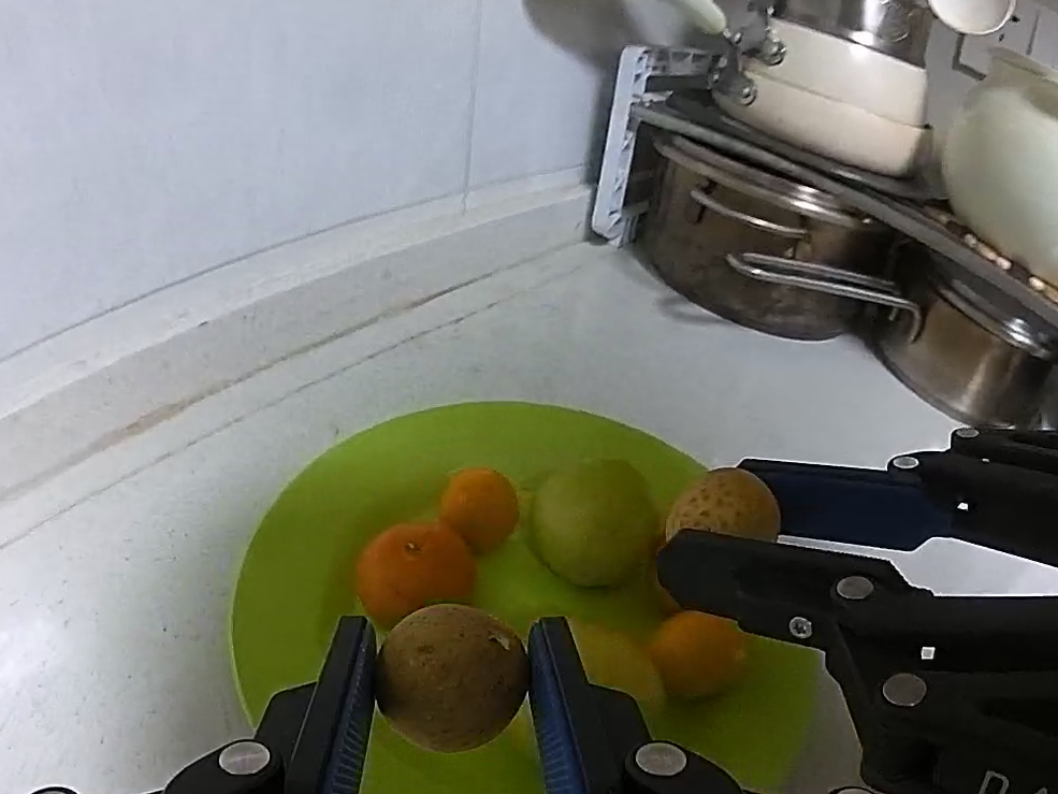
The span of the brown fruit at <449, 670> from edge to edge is 2.6 cm.
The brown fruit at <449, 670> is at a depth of 10.7 cm.
